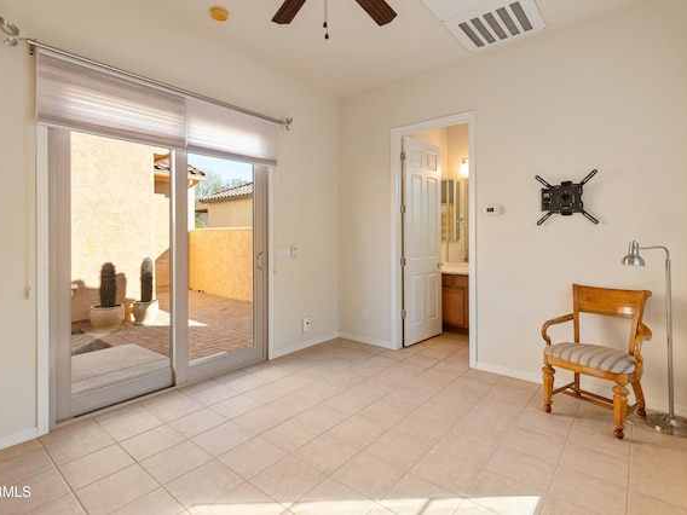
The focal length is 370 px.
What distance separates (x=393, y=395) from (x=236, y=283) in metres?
1.82

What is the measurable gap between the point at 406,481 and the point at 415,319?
259 centimetres

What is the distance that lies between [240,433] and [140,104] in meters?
2.50

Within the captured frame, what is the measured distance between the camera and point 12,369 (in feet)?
7.37

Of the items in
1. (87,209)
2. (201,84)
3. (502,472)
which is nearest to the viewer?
(502,472)

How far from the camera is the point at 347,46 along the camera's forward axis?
3.41 m

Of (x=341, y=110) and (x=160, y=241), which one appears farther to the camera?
(x=341, y=110)

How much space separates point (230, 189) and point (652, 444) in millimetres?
3707

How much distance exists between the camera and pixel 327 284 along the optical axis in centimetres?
459

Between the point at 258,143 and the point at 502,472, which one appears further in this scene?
the point at 258,143

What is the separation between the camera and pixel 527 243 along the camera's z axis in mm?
3327

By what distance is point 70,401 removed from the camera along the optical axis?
253 cm

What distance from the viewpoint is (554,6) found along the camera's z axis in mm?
2841

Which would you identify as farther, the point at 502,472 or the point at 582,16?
the point at 582,16

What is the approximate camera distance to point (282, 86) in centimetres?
394

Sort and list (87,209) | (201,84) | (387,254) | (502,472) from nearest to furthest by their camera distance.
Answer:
(502,472), (87,209), (201,84), (387,254)

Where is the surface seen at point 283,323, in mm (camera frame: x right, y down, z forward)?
(-660, 722, 4029)

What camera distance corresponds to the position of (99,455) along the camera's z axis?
2.15 metres

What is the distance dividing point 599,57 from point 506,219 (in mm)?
1409

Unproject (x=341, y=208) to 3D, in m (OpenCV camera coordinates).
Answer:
(-0.03, -0.62, 4.69)

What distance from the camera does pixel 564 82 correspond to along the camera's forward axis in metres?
3.12

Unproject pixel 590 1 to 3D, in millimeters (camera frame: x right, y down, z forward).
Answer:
(1830, -1897, 2800)

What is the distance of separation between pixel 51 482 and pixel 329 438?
1.53 meters
